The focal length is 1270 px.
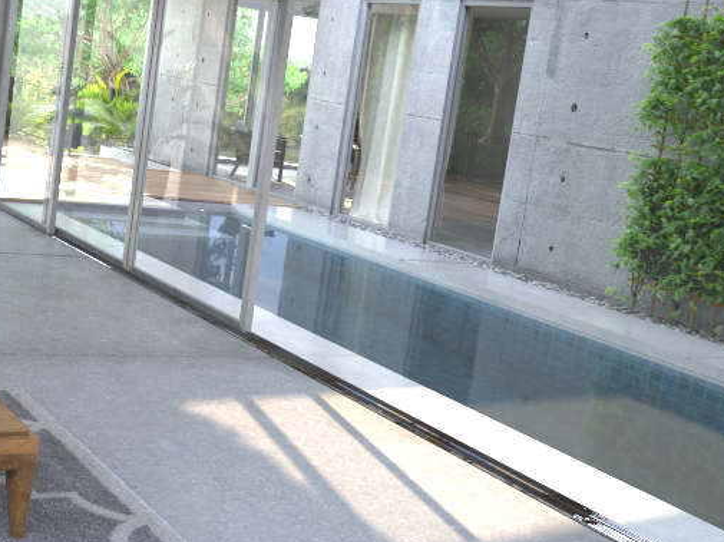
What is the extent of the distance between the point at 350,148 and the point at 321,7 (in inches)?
70.9

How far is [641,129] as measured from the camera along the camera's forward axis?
33.7 feet

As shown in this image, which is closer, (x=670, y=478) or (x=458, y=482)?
(x=458, y=482)

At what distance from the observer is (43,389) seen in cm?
561

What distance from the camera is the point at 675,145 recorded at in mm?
10289

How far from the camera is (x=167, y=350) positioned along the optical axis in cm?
672

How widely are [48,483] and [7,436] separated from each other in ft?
2.12

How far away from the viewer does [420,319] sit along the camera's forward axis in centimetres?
916

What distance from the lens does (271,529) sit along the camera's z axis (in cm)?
434

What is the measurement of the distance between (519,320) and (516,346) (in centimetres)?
107

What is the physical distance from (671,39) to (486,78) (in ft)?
8.28

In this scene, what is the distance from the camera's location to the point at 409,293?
10.2m

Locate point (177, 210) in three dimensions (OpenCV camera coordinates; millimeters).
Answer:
(-1219, -402, 8307)

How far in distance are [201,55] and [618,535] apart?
4483 millimetres

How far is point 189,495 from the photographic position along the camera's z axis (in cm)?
454

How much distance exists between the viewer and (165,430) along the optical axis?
17.3 feet

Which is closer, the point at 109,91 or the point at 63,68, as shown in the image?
the point at 109,91

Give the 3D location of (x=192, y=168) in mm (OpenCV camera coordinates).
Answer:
(-1091, -662, 8134)

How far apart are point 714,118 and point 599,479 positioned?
4906 mm

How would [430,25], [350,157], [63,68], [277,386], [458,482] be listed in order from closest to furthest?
[458,482], [277,386], [63,68], [430,25], [350,157]

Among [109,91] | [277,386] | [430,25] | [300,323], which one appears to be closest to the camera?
[277,386]

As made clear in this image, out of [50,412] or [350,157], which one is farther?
[350,157]

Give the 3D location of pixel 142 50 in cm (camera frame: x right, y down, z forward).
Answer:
(-155, -156, 890)
